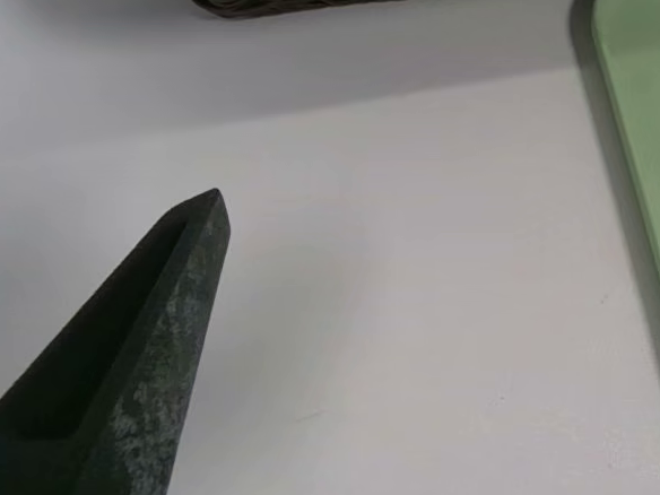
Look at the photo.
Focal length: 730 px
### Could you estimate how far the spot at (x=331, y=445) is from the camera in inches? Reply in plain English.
11.2 inches or so.

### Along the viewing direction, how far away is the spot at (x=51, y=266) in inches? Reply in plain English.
It's about 12.5 inches away.

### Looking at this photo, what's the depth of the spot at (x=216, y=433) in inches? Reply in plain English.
I'd say 11.4 inches.

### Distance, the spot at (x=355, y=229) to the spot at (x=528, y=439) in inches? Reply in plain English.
Around 4.3 inches.

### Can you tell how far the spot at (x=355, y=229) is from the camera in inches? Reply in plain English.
I'd estimate 12.0 inches.

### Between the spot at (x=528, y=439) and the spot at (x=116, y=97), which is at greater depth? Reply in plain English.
Probably the spot at (x=116, y=97).

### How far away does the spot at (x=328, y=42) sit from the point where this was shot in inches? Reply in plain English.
That's 13.1 inches.

